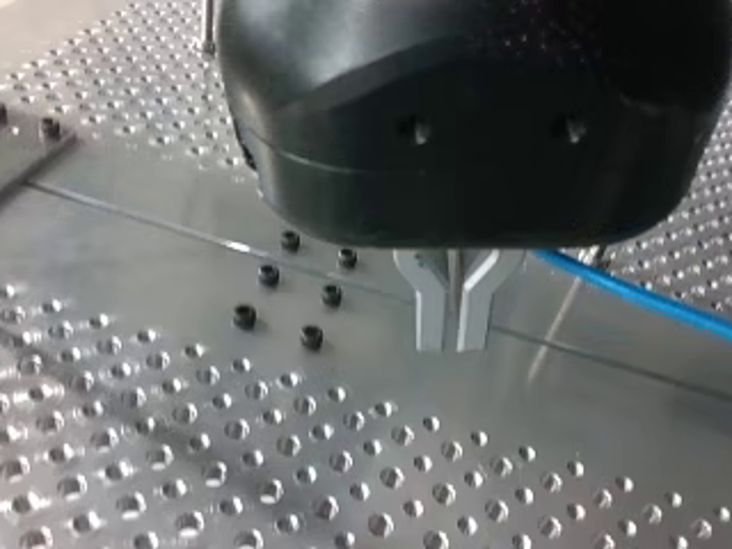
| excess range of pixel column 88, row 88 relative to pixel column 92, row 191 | 7.5 centimeters. |
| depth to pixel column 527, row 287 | 35.8 centimeters. |
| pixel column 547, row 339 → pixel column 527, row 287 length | 3.8 centimeters. |
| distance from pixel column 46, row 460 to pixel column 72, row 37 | 33.2 centimeters. |
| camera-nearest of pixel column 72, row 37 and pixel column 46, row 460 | Pixel column 46, row 460. |
